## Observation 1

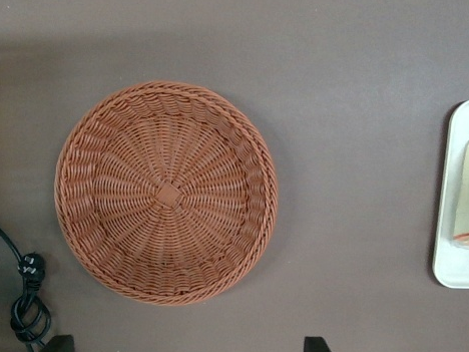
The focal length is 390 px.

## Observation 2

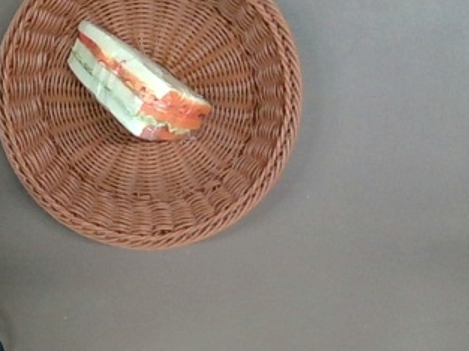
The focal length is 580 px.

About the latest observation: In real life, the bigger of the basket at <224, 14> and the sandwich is the basket.
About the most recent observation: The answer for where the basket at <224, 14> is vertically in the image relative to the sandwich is up.
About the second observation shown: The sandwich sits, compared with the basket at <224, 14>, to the left in the photo.
